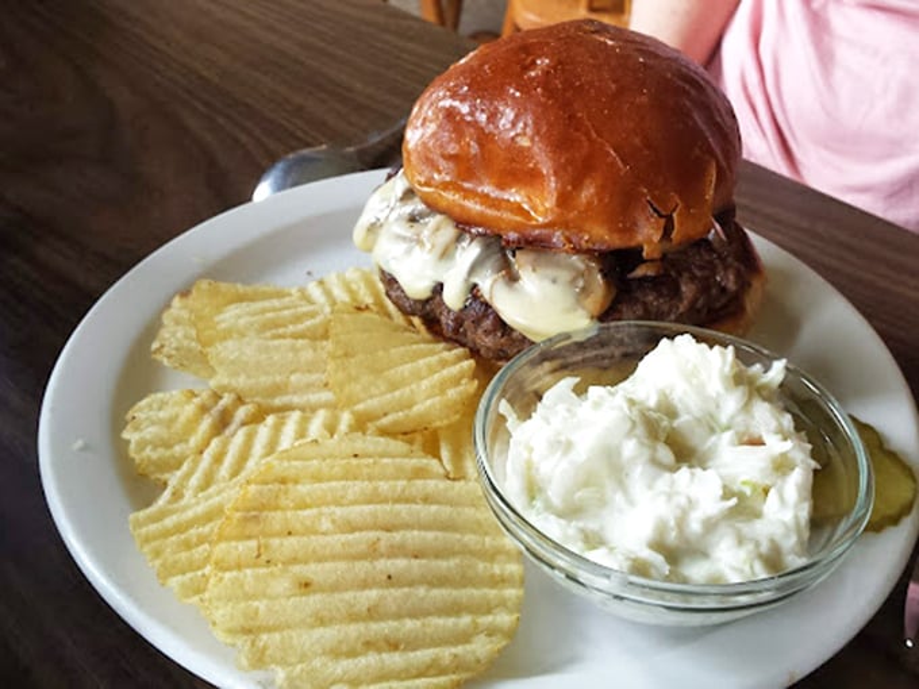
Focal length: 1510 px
**Question:** Give me the width of the hamburger near (565,195), please. (Unit: metres) No need to be exact.
**Answer:** 0.12

**Question:** What's the overall length of the beef patty near (635,285)? (Unit: metres) No need to be exact.
**Answer:** 0.11

**Question:** Which is nearer to us in this shot, the glass bowl rim near (652,585) or the hamburger near (565,195)?
**Answer:** glass bowl rim

**Question:** how far away is the beef patty near (635,285) from the camera in this shot
(Unit: metres) No need to be exact.
**Answer:** 0.47

